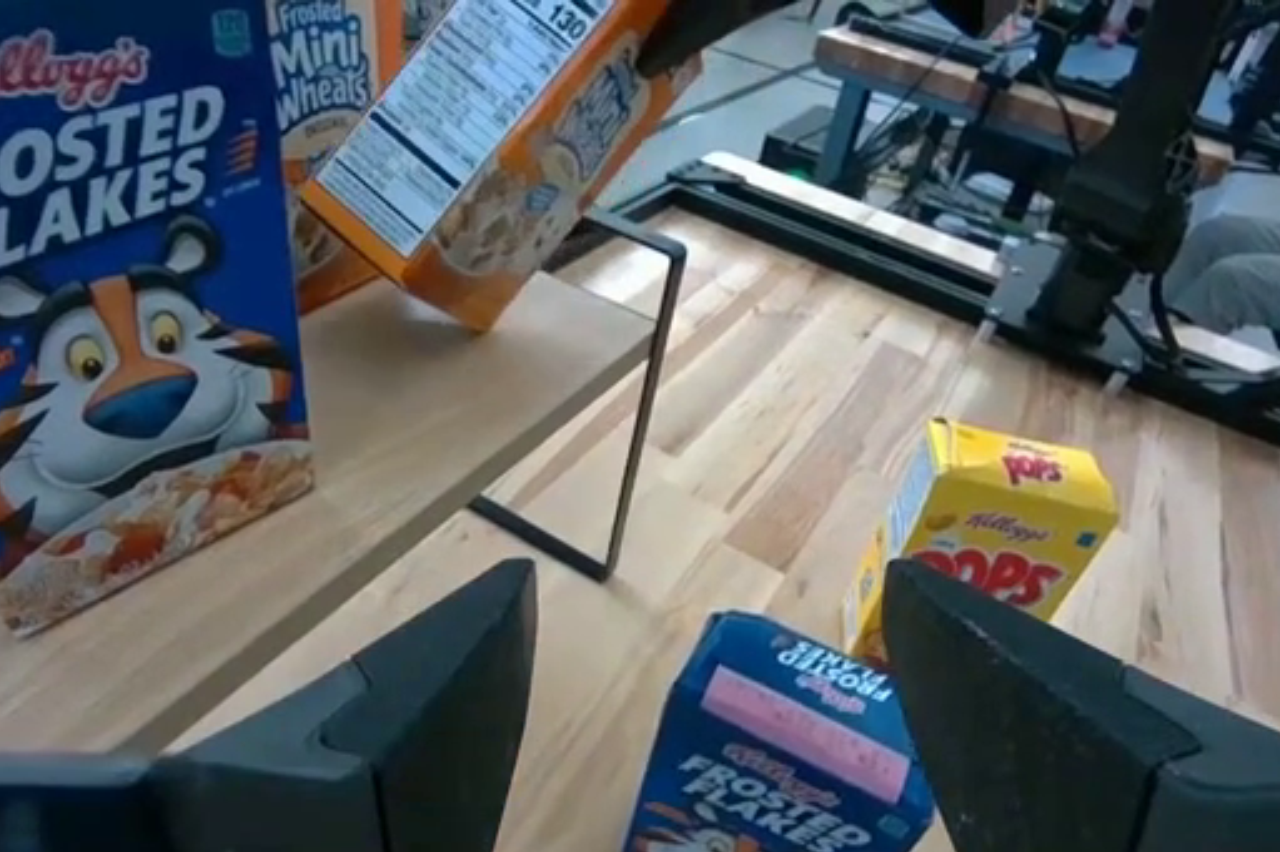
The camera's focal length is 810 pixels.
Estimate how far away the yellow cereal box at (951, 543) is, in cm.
32.8
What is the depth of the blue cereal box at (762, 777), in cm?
21.5
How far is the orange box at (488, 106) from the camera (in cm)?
24.5
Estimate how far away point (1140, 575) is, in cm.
47.8
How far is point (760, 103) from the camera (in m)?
3.871
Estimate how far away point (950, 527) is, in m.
0.328
